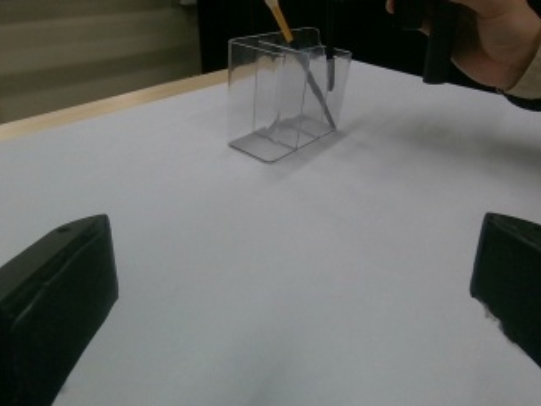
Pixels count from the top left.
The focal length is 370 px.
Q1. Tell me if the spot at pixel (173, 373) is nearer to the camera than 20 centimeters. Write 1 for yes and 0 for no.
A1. 1

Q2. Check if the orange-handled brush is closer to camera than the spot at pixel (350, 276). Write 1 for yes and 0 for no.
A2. 0

